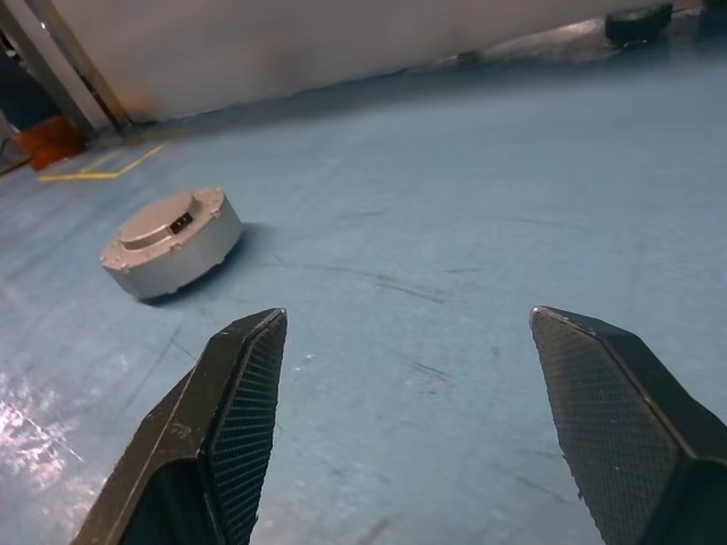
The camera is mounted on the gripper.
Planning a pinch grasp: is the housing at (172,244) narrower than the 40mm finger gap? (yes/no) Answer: No.
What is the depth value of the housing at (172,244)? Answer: That's 27.9cm.
